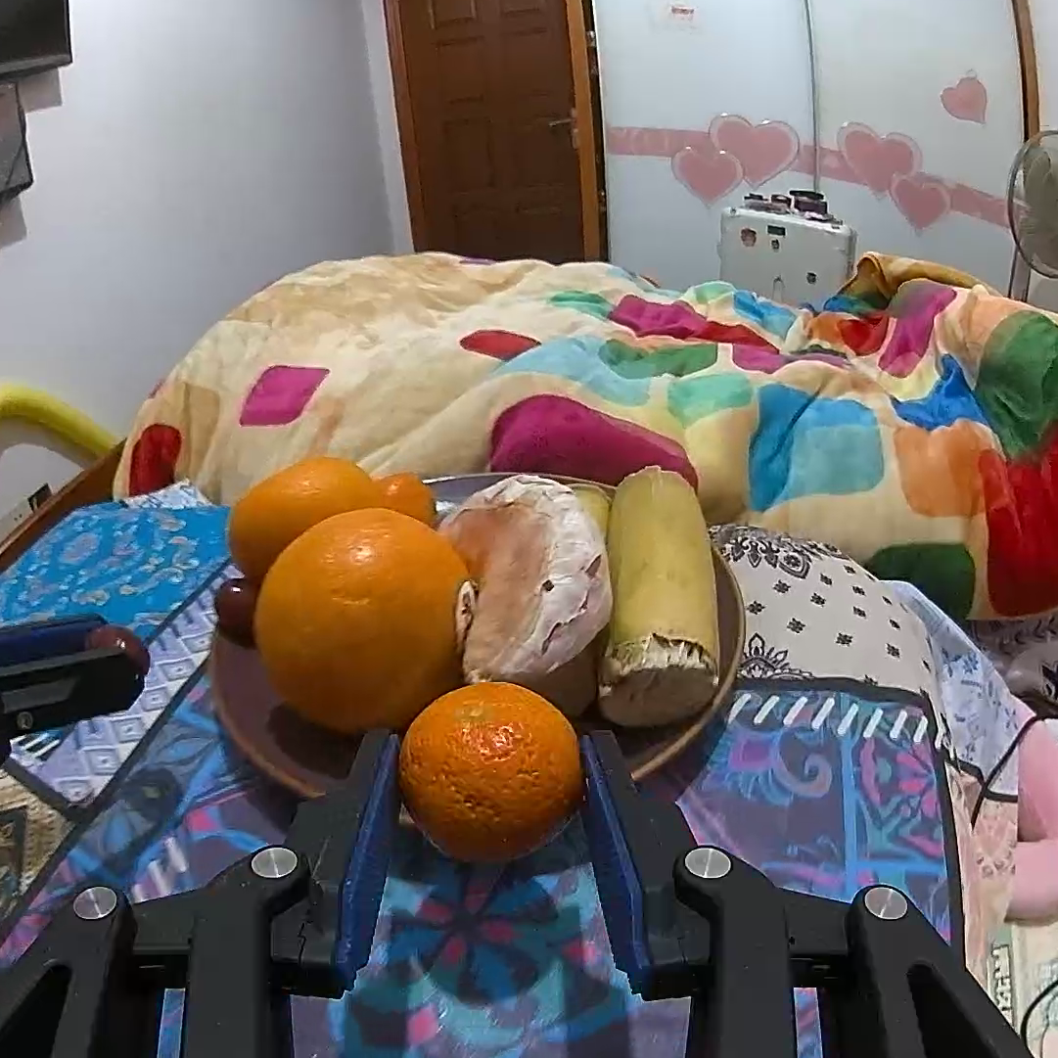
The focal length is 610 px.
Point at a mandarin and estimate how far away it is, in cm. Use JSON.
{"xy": [490, 771], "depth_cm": 10.5}
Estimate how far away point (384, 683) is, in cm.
16.0
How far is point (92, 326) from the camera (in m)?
1.136
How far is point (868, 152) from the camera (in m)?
1.164
